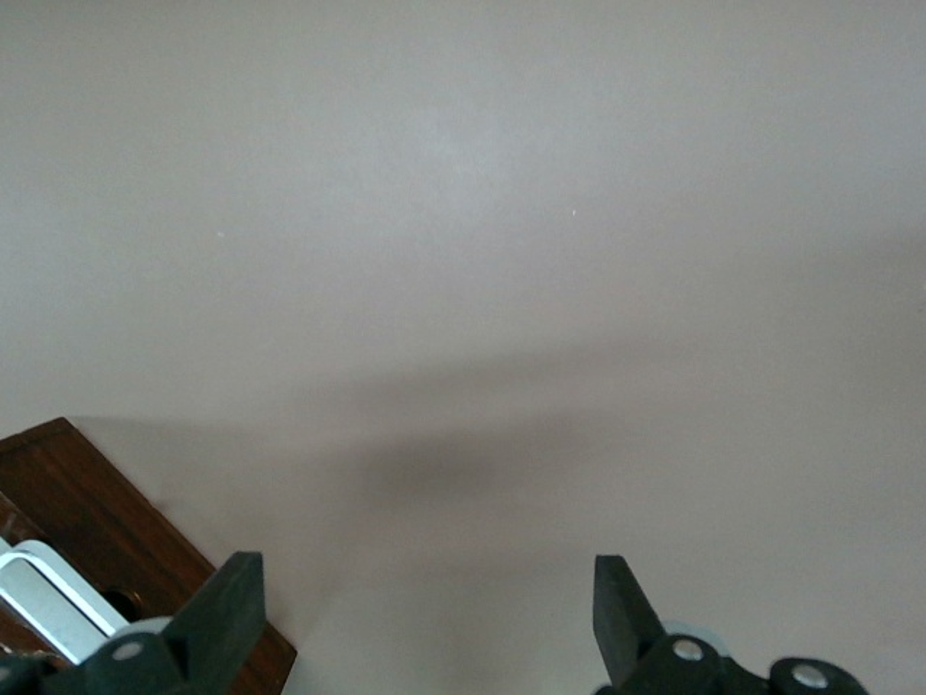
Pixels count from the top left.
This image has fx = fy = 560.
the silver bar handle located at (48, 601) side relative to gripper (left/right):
Left.
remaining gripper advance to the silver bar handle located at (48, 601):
9.3 in.
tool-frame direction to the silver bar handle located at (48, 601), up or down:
Down.
